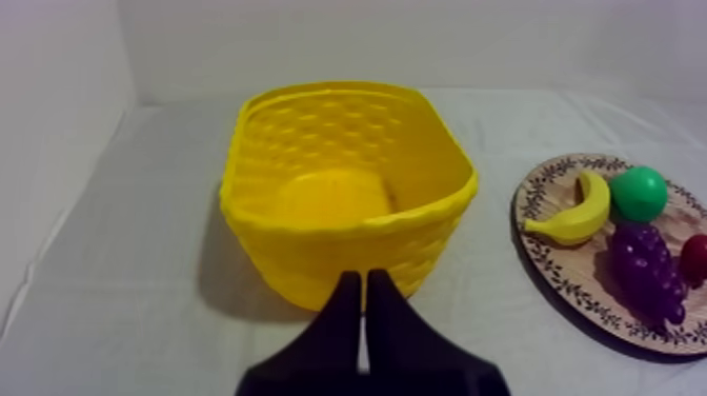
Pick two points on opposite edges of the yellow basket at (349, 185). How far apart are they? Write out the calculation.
Actual span ≈ 18.3 cm
Edge pixels: (224, 211), (474, 170)
Apparent span = √((474 − 224)² + (211 − 170)²) = 253 px
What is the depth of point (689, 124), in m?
0.629
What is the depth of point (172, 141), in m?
0.562
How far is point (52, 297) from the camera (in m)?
0.331
